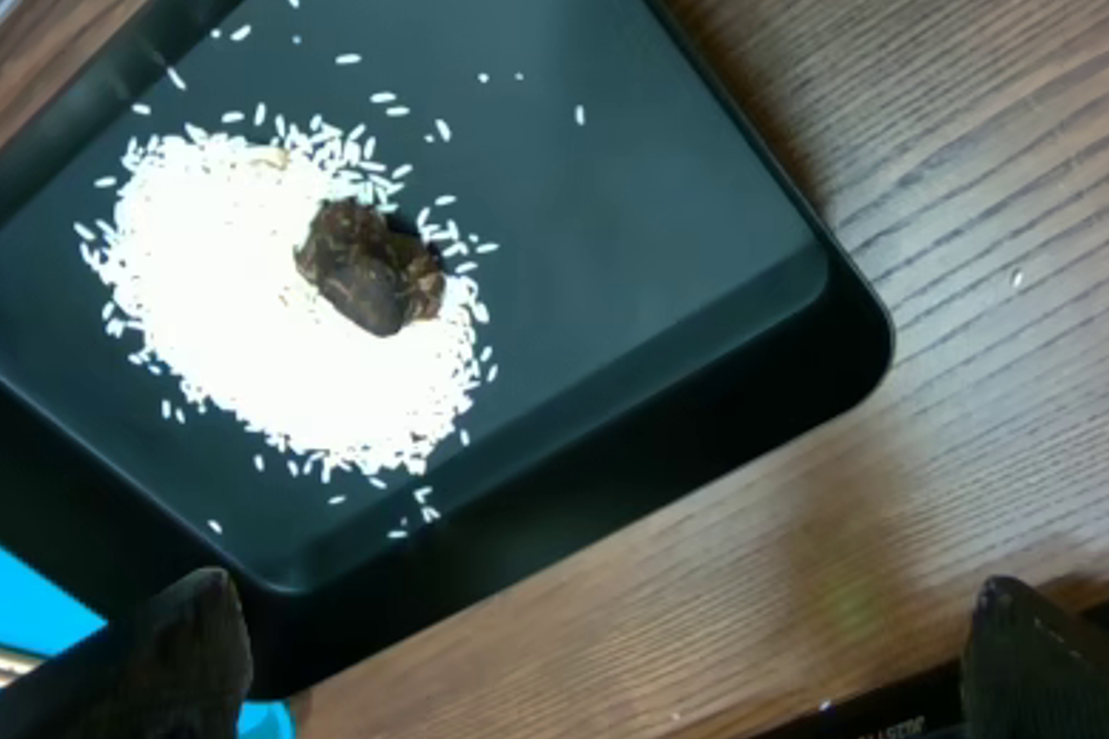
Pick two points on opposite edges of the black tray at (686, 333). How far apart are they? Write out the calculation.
Actual size: about 20.0 cm
Opposite edges: (106, 45), (593, 540)
Size in pixels = sqrt((593 - 106)^2 + (540 - 45)^2) = 694 px
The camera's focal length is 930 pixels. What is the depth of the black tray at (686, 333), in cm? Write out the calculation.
Depth = focal length * actual size / size in pixels = 930 * 20.0 / 694 = 26.8 cm
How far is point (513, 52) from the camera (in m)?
0.244
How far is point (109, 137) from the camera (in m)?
0.263
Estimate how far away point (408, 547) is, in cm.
33.7
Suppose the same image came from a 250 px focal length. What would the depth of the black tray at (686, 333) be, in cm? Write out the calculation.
Depth = focal length * actual size / size in pixels = 250 * 20.0 / 694 = 7.2 cm
